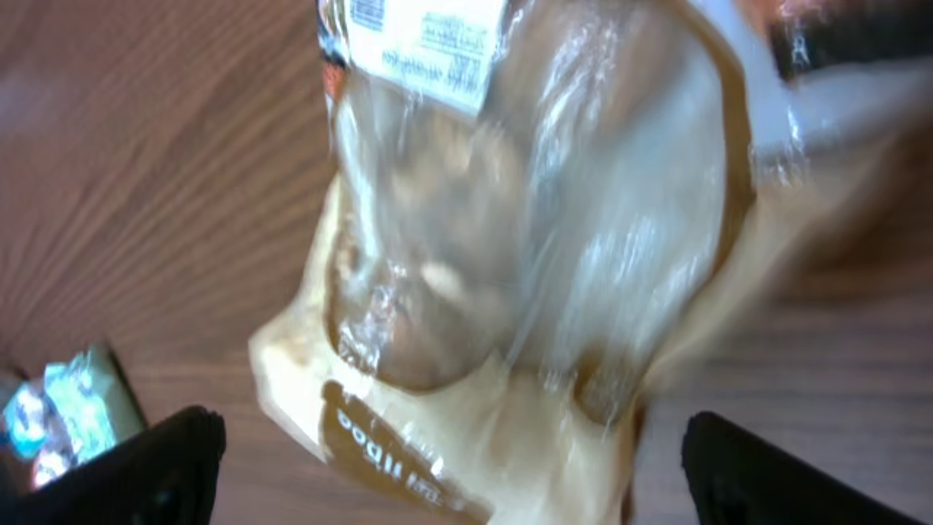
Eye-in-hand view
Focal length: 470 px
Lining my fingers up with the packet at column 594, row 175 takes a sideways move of 36 mm to the right.
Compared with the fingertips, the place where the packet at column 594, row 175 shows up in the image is higher.
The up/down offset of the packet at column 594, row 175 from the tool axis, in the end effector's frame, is 38 mm up.
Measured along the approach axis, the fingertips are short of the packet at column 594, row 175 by 57 mm.
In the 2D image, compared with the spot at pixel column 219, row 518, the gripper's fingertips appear higher.
